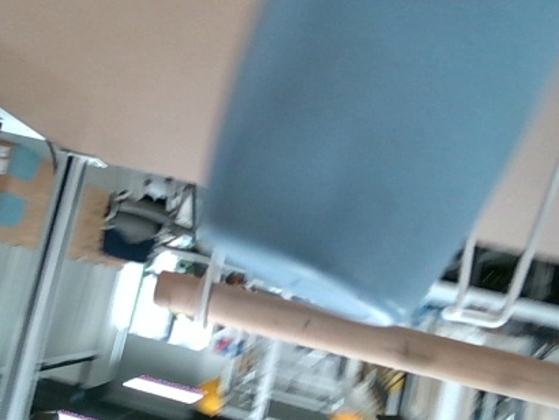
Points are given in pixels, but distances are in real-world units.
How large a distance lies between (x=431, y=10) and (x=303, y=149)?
0.03 meters

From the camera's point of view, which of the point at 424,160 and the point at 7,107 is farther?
the point at 7,107

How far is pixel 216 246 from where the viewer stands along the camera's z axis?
11.1 cm

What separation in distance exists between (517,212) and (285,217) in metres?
0.60

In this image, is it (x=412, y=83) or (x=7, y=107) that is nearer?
(x=412, y=83)

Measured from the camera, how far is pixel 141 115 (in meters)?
0.59

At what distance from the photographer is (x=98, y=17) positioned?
0.38 meters

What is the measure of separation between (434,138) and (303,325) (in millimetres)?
85

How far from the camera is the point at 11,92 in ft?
2.02

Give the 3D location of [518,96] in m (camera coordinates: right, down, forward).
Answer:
(0.046, -0.022, 0.106)

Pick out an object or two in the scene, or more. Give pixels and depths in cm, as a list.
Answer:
- cup [398,104]: 9.9 cm

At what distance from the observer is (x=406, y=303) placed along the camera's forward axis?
0.11m

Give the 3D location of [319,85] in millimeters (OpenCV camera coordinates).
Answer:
(7, -23, 100)

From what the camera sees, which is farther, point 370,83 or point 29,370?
point 29,370

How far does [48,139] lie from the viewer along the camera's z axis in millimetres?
829

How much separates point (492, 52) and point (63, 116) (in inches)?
26.02

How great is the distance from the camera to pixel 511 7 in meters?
0.10

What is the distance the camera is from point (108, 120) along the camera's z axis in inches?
25.29
